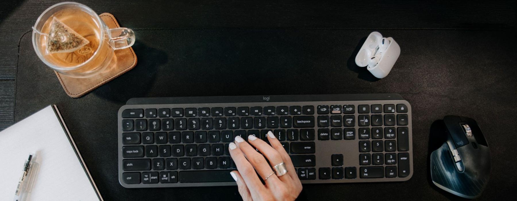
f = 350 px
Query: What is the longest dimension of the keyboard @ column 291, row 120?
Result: 425mm
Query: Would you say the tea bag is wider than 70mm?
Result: no
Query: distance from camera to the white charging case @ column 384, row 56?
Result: 502mm
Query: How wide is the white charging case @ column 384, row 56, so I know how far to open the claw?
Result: 58mm
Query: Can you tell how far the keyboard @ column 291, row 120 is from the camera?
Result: 515mm
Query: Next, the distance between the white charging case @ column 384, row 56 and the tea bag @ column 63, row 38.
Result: 441mm
